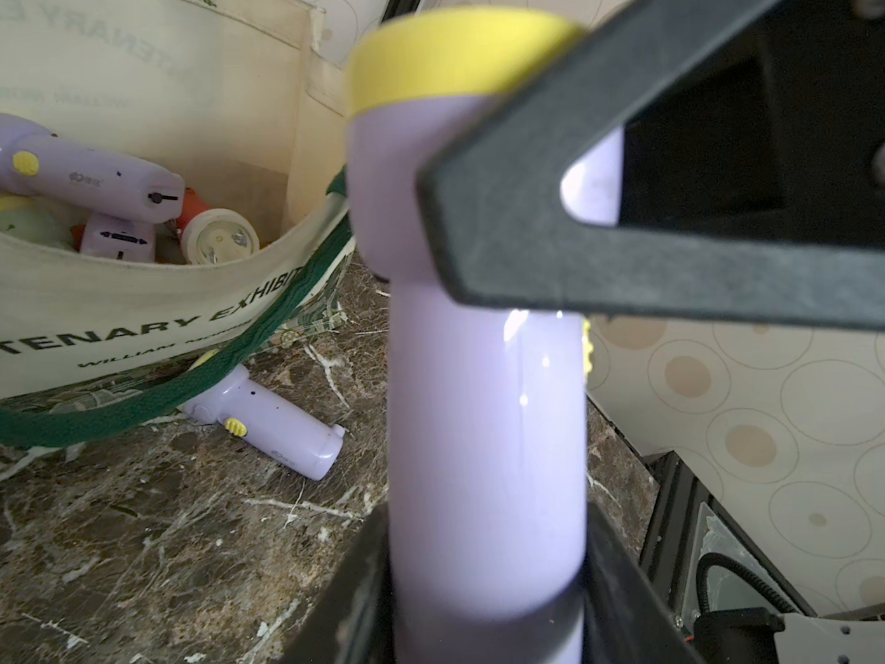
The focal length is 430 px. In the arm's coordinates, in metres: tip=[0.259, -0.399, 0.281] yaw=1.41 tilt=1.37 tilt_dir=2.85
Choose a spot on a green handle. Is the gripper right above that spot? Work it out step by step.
Green handle: pixel (75, 427)
Where the gripper would land: (481, 527)
Gap right in the image ~ -0.119 m
Gap up in the image ~ 0.069 m
Image right, in the arm's axes = (cos(yaw), sin(yaw)) = (cos(1.41), sin(1.41)) = (0.160, 0.987)
Image up, in the arm's axes = (-sin(yaw), cos(yaw)) = (-0.987, 0.160)
Move = gap right * image right + gap up * image up = -0.119 * (0.160, 0.987) + 0.069 * (-0.987, 0.160) = (-0.087, -0.106) m
Goal = tip + move = (0.259, -0.399) + (-0.087, -0.106) = (0.172, -0.505) m
Length of the move = sqrt((-0.087)**2 + (-0.106)**2) = 0.137 m
Lined up (within 0.02 m)? 0.137 >= 0.02, so no
